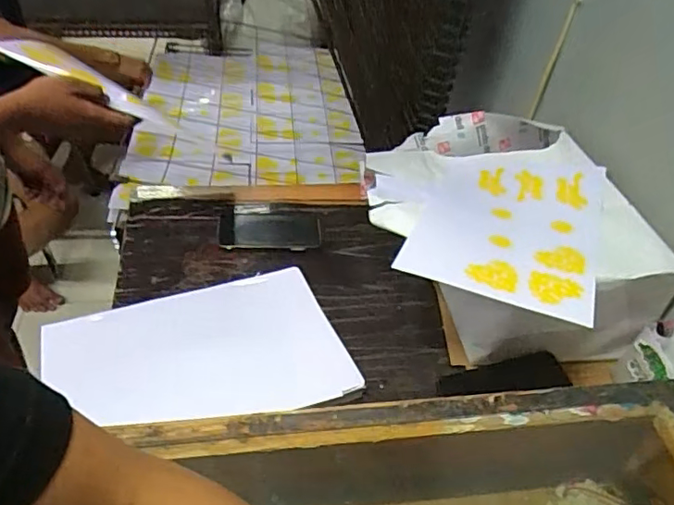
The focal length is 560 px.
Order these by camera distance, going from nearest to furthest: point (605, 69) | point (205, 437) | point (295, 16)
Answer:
point (205, 437) < point (605, 69) < point (295, 16)

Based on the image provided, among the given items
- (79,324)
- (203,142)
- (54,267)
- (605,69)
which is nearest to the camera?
(79,324)

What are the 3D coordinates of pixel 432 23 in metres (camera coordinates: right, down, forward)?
(0.173, -0.415, 1.021)

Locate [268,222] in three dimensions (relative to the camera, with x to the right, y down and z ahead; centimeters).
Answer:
(-11.1, -4.9, 91.4)

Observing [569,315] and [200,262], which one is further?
[200,262]

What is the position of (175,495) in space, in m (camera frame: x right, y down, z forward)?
(-0.083, 0.125, 0.288)

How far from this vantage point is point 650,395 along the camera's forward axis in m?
0.534

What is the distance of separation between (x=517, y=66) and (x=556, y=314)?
675 millimetres

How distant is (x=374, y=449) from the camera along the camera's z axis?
24.57 inches

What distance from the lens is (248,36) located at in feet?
6.578

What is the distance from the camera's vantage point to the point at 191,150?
150.2cm

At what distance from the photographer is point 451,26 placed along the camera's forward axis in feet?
3.328

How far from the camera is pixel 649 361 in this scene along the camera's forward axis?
66.8 centimetres

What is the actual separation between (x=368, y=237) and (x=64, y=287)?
1306 millimetres

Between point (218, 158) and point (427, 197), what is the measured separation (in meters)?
0.873

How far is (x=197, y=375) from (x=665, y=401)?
0.500m

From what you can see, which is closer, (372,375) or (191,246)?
(372,375)

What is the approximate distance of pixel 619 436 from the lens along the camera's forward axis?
1.915 feet

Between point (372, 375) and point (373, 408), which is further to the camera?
point (372, 375)

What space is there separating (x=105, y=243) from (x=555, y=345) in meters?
1.580

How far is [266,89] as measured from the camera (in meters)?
1.800

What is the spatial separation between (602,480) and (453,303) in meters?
0.248

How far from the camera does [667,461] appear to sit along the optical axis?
0.567 meters
